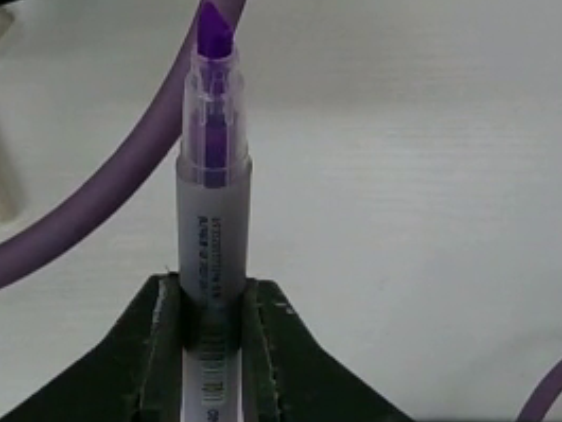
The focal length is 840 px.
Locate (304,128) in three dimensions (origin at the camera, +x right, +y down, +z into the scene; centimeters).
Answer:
(0.9, -3.4, 34.9)

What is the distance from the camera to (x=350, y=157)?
0.348m

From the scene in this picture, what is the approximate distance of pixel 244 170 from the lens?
118mm

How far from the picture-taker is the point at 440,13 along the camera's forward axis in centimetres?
34.6

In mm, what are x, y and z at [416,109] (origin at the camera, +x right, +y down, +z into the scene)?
(55, -42, 347)

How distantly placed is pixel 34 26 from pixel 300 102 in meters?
0.119

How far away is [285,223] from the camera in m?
0.350

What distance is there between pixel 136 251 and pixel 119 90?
69mm

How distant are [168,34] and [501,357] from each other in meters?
0.191

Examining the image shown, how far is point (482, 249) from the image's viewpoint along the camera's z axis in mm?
348

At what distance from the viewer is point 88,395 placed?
0.089 meters

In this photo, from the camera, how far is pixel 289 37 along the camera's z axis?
34.8cm

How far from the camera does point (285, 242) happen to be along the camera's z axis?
0.350m

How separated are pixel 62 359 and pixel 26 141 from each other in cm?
9.5

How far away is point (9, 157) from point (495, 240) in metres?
0.207

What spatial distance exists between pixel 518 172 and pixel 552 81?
3.9cm

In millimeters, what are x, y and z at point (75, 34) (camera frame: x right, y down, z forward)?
(-88, -76, 351)

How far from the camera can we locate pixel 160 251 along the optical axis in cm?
35.2
